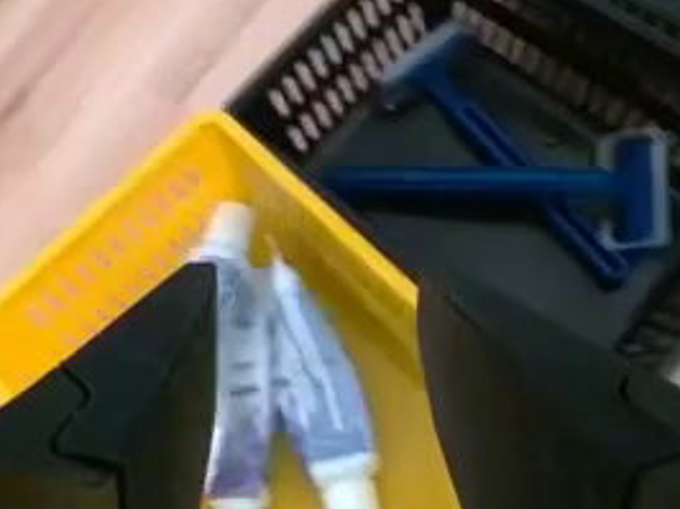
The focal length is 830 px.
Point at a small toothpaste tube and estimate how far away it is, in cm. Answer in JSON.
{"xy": [318, 390], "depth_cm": 25.4}
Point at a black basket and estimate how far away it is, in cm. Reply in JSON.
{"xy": [573, 80], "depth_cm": 29.9}
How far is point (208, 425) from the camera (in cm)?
9.6
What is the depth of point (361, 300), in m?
0.28
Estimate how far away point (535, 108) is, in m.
0.31
